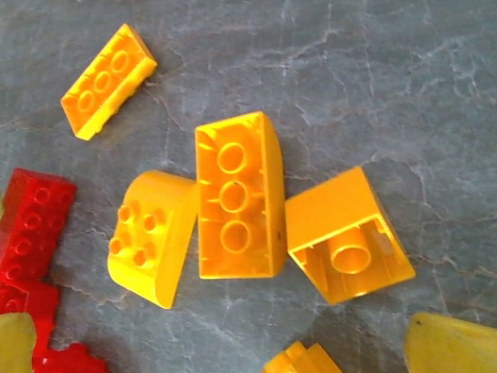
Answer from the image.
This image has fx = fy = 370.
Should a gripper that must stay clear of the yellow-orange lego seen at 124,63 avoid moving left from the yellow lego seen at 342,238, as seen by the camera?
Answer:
Yes.
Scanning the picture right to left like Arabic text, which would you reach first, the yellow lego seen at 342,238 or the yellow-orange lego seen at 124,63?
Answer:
The yellow lego.
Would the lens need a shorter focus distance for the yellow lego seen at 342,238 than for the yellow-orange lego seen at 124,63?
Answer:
Yes.
